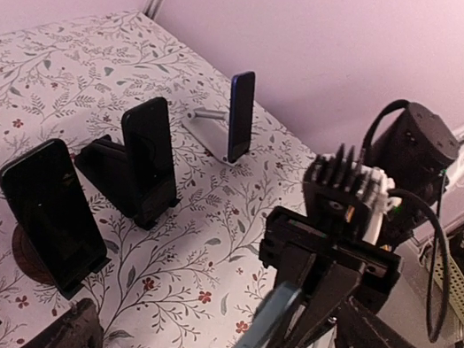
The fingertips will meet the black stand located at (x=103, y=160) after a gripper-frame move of 156 mm left, 73 mm down and 289 mm forward.
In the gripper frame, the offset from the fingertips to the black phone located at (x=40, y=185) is 152 mm left, 25 mm down and 134 mm forward.
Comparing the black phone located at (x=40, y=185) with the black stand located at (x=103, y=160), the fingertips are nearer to the black phone.
